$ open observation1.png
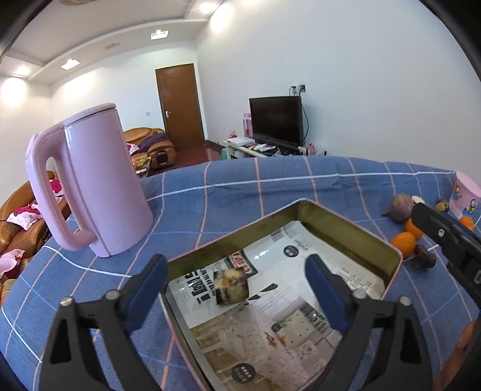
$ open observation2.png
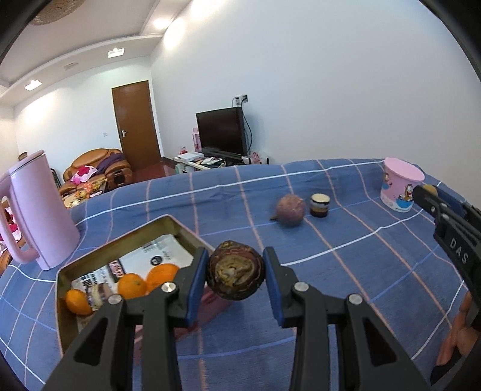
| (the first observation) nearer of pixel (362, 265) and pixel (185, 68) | pixel (362, 265) |
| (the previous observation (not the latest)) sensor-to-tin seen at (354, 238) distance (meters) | 0.175 |
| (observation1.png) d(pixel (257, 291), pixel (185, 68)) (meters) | 4.529 |
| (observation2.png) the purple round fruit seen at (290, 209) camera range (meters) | 0.258 |
